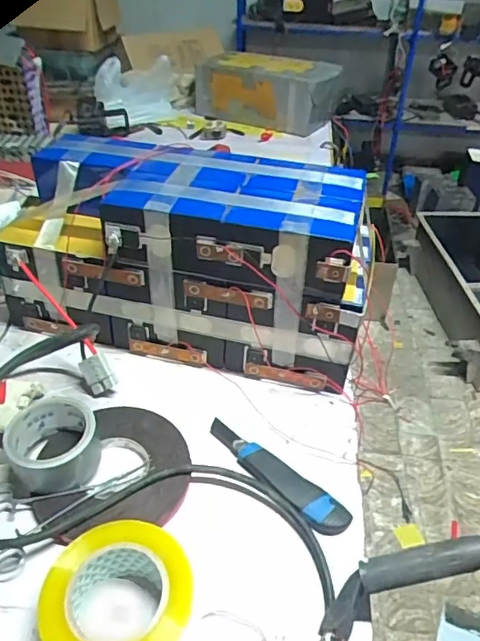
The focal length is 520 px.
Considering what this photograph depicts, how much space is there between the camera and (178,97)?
1699 millimetres

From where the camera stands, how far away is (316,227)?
56.9 cm

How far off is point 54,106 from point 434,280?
151.6cm

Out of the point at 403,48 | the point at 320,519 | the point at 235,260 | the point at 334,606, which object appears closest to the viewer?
the point at 334,606

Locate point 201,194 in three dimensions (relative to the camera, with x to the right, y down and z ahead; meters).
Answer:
(-0.047, -0.153, 0.634)

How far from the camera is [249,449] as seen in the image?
60.7cm

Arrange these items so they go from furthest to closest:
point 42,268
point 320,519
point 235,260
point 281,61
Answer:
1. point 281,61
2. point 42,268
3. point 235,260
4. point 320,519

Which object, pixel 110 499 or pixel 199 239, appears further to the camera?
pixel 199 239

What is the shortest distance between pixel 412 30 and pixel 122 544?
9.055ft

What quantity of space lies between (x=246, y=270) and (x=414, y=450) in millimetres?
1129

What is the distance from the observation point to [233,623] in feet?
1.580

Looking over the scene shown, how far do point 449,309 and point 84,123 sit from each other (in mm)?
1422

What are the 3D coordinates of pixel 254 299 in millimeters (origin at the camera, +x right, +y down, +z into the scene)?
(18, -26, 632)

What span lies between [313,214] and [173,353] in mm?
275

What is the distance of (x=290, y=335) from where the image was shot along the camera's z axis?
0.659 meters

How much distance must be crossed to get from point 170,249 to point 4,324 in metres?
0.328

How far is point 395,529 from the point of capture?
133.6cm

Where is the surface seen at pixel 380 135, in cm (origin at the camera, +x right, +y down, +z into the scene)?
(73.3, -96.5, 272.7)

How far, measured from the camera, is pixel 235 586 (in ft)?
1.664

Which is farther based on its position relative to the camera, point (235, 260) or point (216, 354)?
point (216, 354)

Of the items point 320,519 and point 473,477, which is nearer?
point 320,519

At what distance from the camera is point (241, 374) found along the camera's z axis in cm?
71.7

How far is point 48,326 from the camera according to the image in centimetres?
75.6
